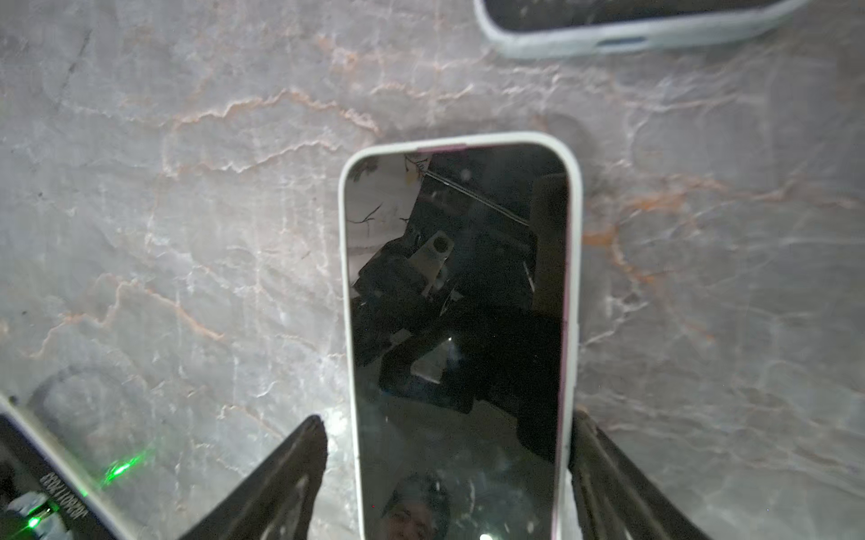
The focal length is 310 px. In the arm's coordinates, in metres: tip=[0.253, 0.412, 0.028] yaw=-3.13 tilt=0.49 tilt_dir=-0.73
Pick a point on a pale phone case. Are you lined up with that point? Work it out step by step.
Pale phone case: pixel (575, 224)
Going straight down, the gripper lands at: (446, 421)
Gap right in the picture ≈ 0.035 m
Gap up in the picture ≈ 0.060 m
Picture right, in the arm's axes = (cos(yaw), sin(yaw)) = (cos(-3.13), sin(-3.13)) = (-1.000, -0.012)
Picture up, in the arm's axes = (-sin(yaw), cos(yaw)) = (0.012, -1.000)
Move = gap right × picture right + gap up × picture up = 0.035 × (-1.000, -0.012) + 0.060 × (0.012, -1.000) = (-0.034, -0.060) m
Target = tip + move = (0.253, 0.412) + (-0.034, -0.060) = (0.219, 0.352) m
Length of the move = √((-0.034)² + (-0.060)²) = 0.069 m
Lined up (within 0.02 m)? 0.069 ≥ 0.02, so no
